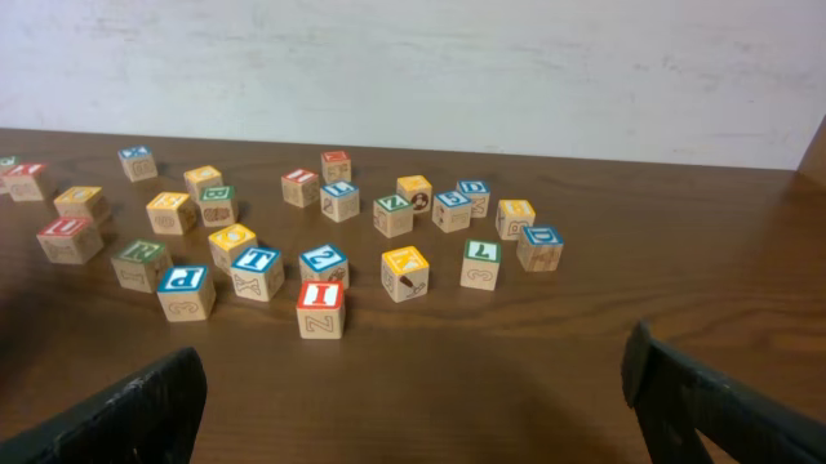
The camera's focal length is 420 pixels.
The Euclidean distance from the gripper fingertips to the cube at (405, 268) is 23cm.
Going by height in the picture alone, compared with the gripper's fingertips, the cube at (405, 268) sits higher.
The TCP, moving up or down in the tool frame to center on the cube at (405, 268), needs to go 9cm down.
